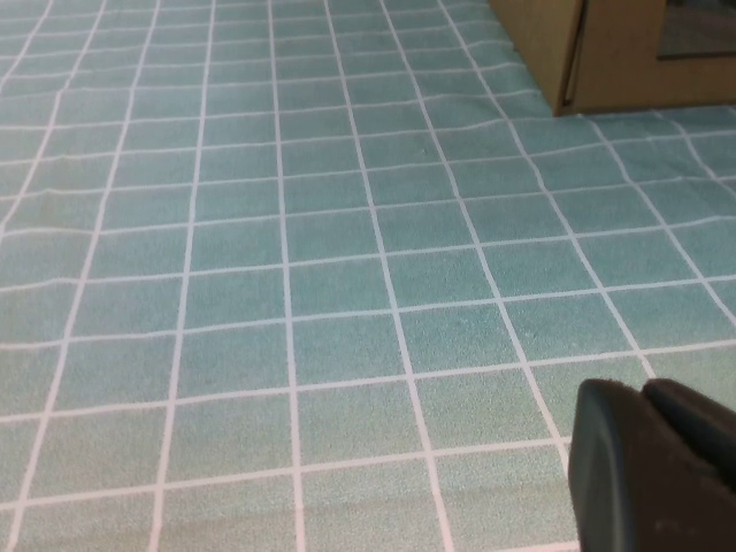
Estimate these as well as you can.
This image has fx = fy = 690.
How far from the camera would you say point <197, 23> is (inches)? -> 22.4 in.
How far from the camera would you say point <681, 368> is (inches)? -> 11.1 in.
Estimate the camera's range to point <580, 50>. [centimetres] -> 40.7 cm.
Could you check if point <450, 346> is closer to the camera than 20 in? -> Yes.
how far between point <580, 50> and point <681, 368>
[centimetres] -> 21.1 cm.
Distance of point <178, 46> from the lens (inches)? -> 21.0 in.
